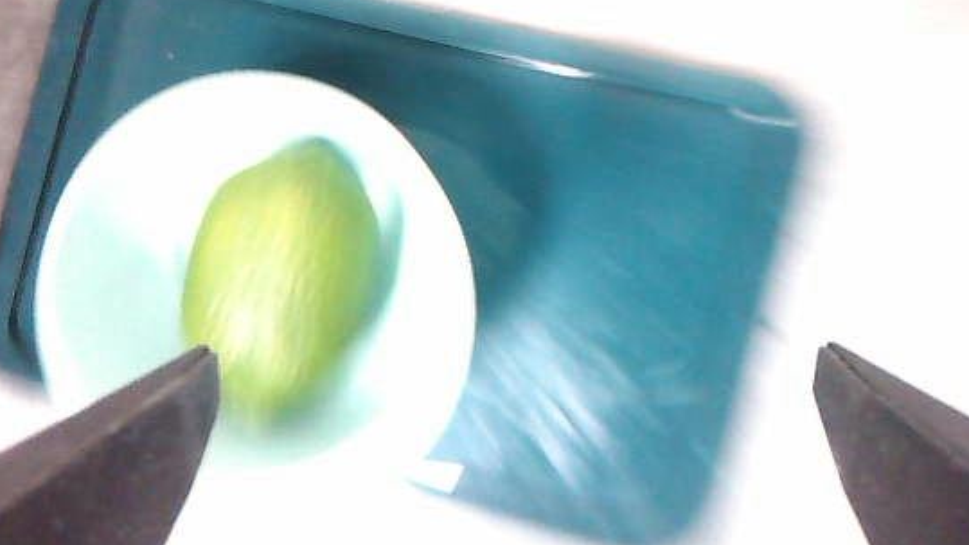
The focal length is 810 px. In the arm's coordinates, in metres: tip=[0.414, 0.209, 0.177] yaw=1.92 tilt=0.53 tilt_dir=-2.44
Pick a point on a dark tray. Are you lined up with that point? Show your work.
Dark tray: at (615, 178)
Where the gripper would land: (601, 319)
Gap right in the image: about 0.005 m
Gap up in the image: about 0.046 m
Image right, in the arm's axes = (cos(yaw), sin(yaw)) = (cos(1.92), sin(1.92)) = (-0.342, 0.940)
Image up, in the arm's axes = (-sin(yaw), cos(yaw)) = (-0.940, -0.342)
Move = gap right * image right + gap up * image up = 0.005 * (-0.342, 0.940) + 0.046 * (-0.940, -0.342) = (-0.045, -0.011) m
Target = tip + move = (0.414, 0.209) + (-0.045, -0.011) = (0.369, 0.198) m
Distance to move = sqrt((-0.045)^2 + (-0.011)^2) = 0.046 m
Lined up (within 0.02 m)? 0.046 >= 0.02, so no
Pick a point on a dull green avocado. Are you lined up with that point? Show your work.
Dull green avocado: at (283, 258)
Where the gripper would land: (601, 319)
Gap right in the image: about -0.080 m
Gap up in the image: about 0.019 m
Image right, in the arm's axes = (cos(yaw), sin(yaw)) = (cos(1.92), sin(1.92)) = (-0.342, 0.940)
Image up, in the arm's axes = (-sin(yaw), cos(yaw)) = (-0.940, -0.342)
Move = gap right * image right + gap up * image up = -0.080 * (-0.342, 0.940) + 0.019 * (-0.940, -0.342) = (0.010, -0.082) m
Target = tip + move = (0.414, 0.209) + (0.010, -0.082) = (0.424, 0.127) m
Distance to move = sqrt(0.010^2 + (-0.082)^2) = 0.083 m
Lined up (within 0.02 m)? 0.083 >= 0.02, so no
